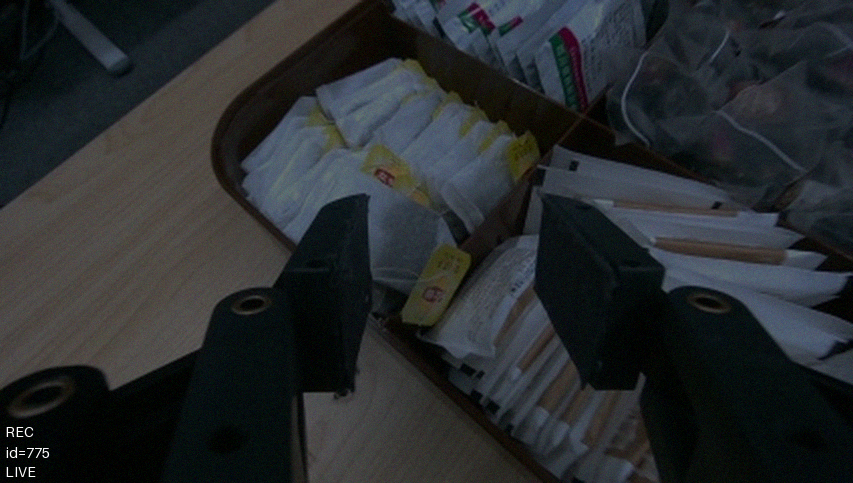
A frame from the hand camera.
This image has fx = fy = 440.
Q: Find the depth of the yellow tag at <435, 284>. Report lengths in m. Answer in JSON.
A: {"answer_m": 0.165}
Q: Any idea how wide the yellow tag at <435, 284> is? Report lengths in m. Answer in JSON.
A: {"answer_m": 0.014}
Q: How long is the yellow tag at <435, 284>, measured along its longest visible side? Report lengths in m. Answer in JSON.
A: {"answer_m": 0.033}
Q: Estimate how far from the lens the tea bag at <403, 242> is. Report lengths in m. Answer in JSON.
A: {"answer_m": 0.178}
